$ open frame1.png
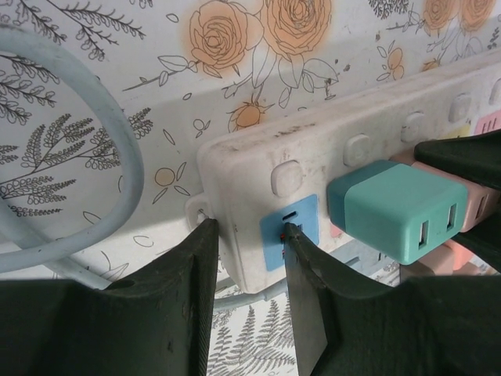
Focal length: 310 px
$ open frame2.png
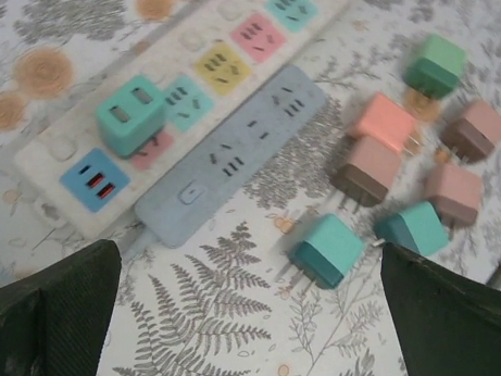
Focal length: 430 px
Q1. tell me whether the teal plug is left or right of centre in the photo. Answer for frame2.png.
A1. left

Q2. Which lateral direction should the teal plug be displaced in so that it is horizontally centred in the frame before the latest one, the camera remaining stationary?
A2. left

